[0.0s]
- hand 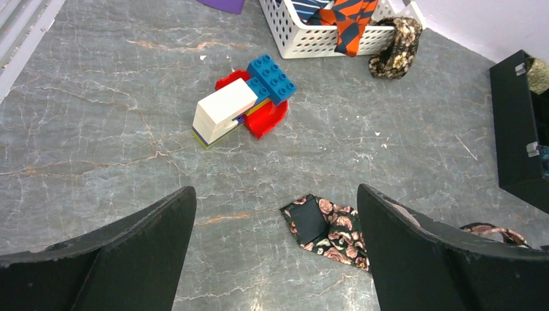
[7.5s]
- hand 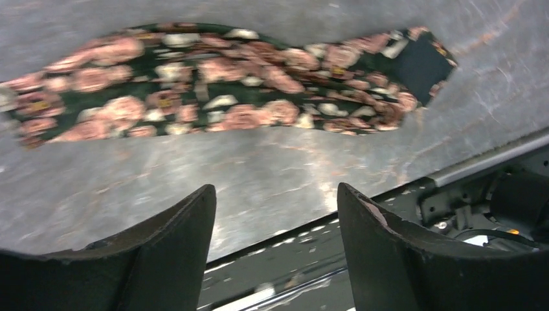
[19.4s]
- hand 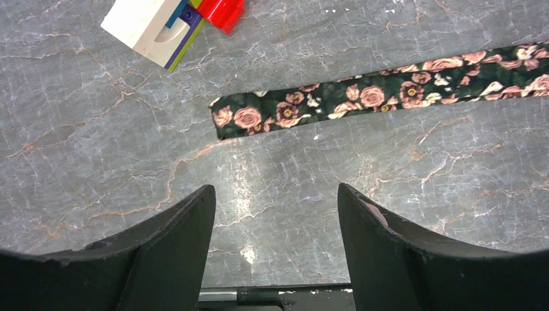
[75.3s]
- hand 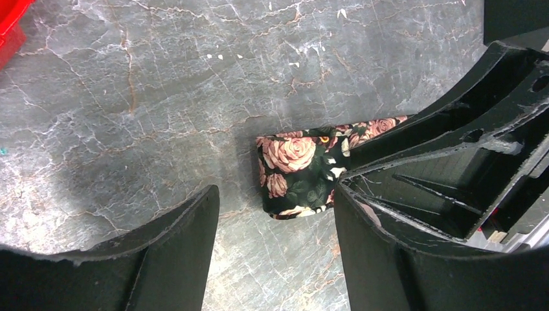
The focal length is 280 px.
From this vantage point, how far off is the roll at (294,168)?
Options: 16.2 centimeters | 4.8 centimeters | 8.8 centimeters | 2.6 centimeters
16.2 centimeters
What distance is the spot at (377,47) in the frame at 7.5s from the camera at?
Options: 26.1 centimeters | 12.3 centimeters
26.1 centimeters
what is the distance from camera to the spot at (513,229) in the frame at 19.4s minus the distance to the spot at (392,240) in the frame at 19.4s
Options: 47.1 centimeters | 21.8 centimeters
21.8 centimeters
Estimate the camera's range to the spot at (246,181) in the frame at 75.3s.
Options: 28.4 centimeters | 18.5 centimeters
18.5 centimeters
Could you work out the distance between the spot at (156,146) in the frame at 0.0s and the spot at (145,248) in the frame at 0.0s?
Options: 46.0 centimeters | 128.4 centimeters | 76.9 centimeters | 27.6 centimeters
27.6 centimeters
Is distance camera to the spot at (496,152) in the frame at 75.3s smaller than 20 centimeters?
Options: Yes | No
Yes
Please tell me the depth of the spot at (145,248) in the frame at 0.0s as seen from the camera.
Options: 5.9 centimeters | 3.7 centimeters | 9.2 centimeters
9.2 centimeters
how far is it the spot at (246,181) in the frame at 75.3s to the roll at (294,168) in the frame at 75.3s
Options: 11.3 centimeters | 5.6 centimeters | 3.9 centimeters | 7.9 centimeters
3.9 centimeters
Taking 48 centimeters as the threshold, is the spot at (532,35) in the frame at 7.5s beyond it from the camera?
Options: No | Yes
No
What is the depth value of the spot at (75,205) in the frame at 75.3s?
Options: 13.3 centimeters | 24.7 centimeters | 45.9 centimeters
13.3 centimeters
